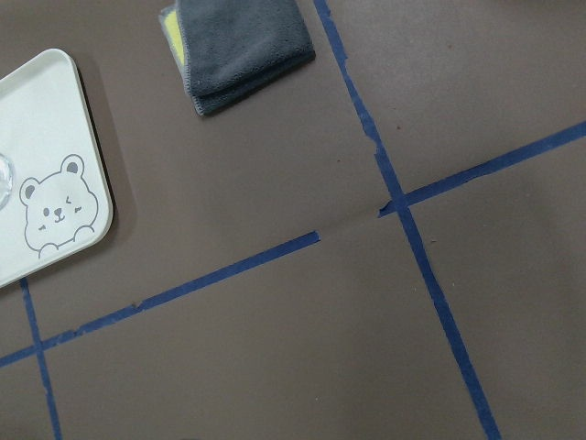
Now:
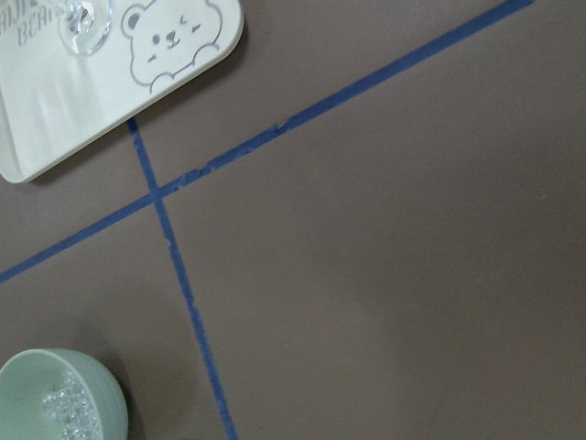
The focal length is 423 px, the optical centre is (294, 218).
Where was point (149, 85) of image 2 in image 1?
[38, 251]
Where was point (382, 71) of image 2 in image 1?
[214, 275]
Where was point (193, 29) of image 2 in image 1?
[76, 210]
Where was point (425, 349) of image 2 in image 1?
out of view
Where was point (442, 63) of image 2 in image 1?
[256, 277]
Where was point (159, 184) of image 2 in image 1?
[42, 338]
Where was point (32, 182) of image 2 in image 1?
out of view
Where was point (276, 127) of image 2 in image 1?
[134, 306]
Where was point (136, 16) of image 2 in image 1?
[32, 187]
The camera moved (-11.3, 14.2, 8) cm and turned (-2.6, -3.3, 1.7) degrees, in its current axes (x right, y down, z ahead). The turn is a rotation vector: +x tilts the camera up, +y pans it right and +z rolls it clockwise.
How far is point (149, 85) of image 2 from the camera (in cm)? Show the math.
Match in image 1: (38, 251)
Lens distortion: small
Without the rotation = (38, 251) rotated by (2.6, 3.3, -1.7) degrees = (72, 238)
Parallax in y = 238 - 85 = 153 px
Pixels from centre = 238 - 218 = 20 px
Depth = (focal length · move down - pixels from centre · move ahead) / parallax = (423 · 14.2 - 20 · 8) / 153 = (6006.6 - 160) / 153 = 5846.6 / 153 = 38.2 cm
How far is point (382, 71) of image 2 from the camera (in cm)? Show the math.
Match in image 1: (214, 275)
Lens distortion: small
Without the rotation = (214, 275) rotated by (2.6, 3.3, -1.7) degrees = (241, 257)
Parallax in y = 257 - 71 = 186 px
Pixels from centre = 257 - 218 = 39 px
Depth = (focal length · move down - pixels from centre · move ahead) / parallax = (423 · 14.2 - 39 · 8) / 186 = (6006.6 - 312) / 186 = 5694.6 / 186 = 30.6 cm
